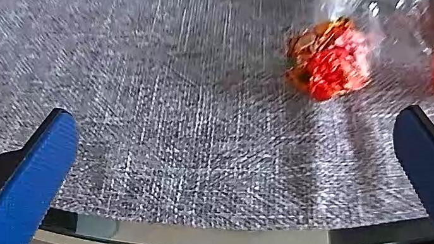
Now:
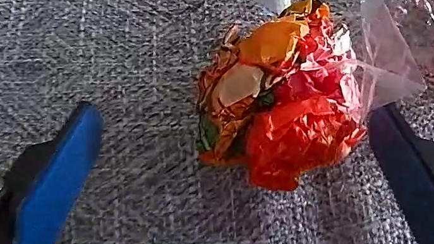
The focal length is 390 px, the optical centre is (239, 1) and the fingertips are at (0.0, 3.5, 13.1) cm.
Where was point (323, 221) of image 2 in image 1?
[349, 131]
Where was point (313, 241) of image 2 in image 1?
[343, 140]
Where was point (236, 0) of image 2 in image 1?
[308, 25]
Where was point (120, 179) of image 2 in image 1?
[243, 105]
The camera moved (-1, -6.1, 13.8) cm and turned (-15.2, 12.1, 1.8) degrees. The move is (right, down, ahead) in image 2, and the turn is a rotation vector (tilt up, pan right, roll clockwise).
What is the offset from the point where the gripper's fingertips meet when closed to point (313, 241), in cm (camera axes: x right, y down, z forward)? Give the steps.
Match in image 1: (343, 140)
Lens distortion: too large to triangulate
Depth: about 11.5 cm
Right of the camera: about 2.6 cm
Down from the camera: about 8.3 cm
Offset = (right, down, depth) - fingertips = (2.6, 8.3, 11.5) - (0.0, 3.5, 13.1) = (2.6, 4.8, -1.6) cm
If I closed now, would that point be between the fingertips? no
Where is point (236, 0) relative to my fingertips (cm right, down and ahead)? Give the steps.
Match in image 1: (308, 25)
Lens distortion: small
Without the rotation = (308, 25) rotated by (15.2, -12.1, -1.8) degrees = (224, -80)
Disparity in y = -80 - 0 = -80 px
Pixels from centre = -80 - 1 = -81 px
Depth = (focal length * move down - pixels from centre * move ahead) / disparity = (390 * (-6.1) - (-81) * 13.8) / (-80) = (-2379 - (-1117.8)) / (-80) = -1261.2 / (-80) = 15.8 cm
Right of the camera = (x - centre x) * depth / focal length = (236 - 239) * 15.8 / 390 = -0.1 cm
Down from the camera = (y - centre y) * depth / focal length = (0 - 1) * 15.8 / 390 = 0.0 cm
Offset = (right, down, depth) - fingertips = (-0.1, 0.0, 15.8) - (0.0, 3.5, 13.1) = (-0.1, -3.5, 2.7) cm
If I closed now, would that point be between the fingertips? no
